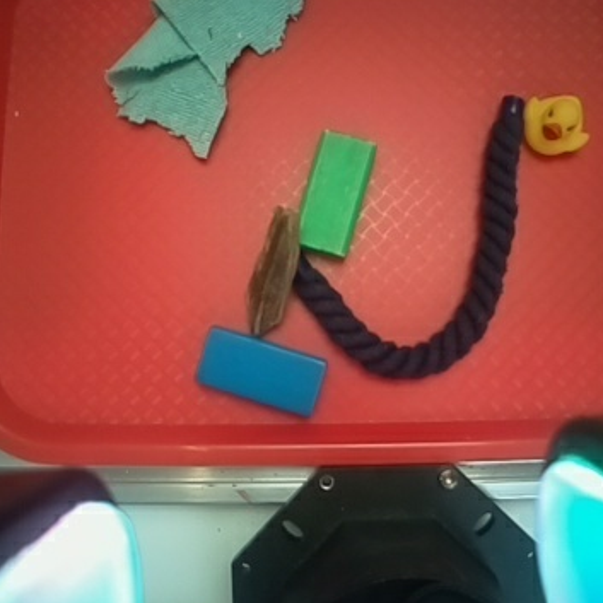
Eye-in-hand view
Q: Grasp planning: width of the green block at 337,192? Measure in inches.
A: Approximately 1.2 inches.
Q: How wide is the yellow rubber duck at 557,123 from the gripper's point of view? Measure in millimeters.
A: Approximately 30 millimeters.
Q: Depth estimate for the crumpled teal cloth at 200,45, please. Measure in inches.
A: Approximately 11.4 inches.
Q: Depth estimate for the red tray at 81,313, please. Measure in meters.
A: Approximately 0.291 meters.
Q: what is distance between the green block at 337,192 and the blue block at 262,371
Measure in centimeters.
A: Approximately 9.8 centimeters.
